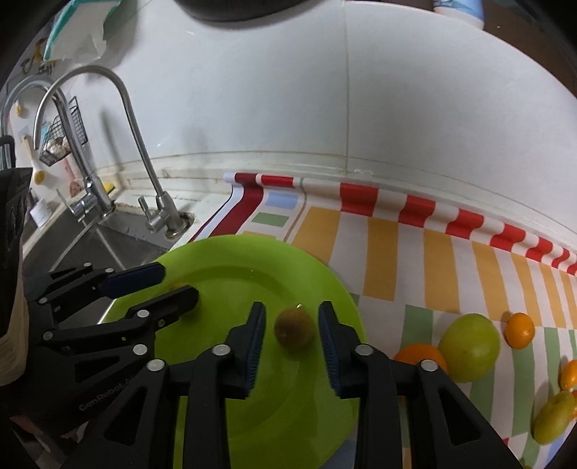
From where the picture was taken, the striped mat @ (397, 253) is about 20.7 centimetres away.
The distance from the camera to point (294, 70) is 17.8 centimetres.
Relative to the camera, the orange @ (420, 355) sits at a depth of 10.6 centimetres.
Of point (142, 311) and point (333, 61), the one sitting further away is point (333, 61).
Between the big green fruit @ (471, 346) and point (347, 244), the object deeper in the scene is point (347, 244).
